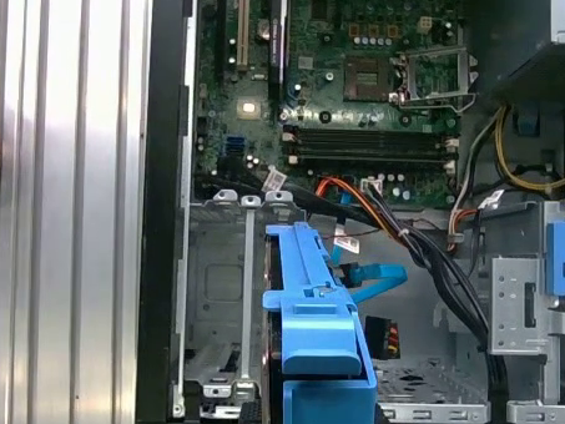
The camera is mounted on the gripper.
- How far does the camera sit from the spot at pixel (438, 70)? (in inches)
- 18.5 in
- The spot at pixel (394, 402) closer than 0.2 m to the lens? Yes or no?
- No
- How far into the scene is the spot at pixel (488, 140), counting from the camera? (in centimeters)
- 47.3 cm
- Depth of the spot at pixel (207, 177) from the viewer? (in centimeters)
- 42.0 cm
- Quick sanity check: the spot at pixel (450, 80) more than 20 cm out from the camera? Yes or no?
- Yes
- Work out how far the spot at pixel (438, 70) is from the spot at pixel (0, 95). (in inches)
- 16.6 in
